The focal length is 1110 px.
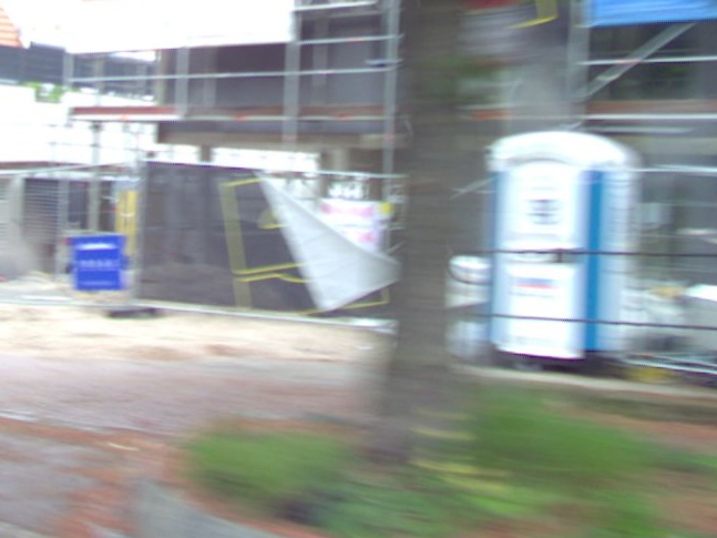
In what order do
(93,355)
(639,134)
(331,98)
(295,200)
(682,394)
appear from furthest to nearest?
(331,98) > (639,134) > (295,200) > (93,355) > (682,394)

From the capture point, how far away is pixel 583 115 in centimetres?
1404

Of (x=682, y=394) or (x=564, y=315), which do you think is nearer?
(x=682, y=394)

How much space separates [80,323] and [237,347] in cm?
265

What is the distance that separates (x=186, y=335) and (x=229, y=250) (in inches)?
60.5

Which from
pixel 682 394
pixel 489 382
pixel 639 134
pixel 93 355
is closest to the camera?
pixel 682 394

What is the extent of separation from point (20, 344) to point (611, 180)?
6219 millimetres

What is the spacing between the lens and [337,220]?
13.8 m

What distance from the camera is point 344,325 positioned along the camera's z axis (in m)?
13.9

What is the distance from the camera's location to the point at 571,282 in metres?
11.2

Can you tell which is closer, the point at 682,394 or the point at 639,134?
the point at 682,394

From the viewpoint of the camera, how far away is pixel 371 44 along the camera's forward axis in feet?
54.5

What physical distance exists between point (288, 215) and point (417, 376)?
13.7 ft

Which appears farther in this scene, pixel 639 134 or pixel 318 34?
pixel 318 34

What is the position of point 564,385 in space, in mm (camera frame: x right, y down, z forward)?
(1726, 966, 10293)

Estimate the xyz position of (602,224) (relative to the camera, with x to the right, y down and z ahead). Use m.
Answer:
(2.23, -0.42, 11.09)

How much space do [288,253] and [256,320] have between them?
910 millimetres

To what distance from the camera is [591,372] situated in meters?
11.5

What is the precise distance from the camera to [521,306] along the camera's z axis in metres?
11.5

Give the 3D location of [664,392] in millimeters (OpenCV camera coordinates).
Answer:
(1927, 761, 7817)

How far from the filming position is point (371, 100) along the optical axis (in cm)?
1664

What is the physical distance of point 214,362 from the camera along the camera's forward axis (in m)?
10.6

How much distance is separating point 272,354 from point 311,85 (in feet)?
21.7
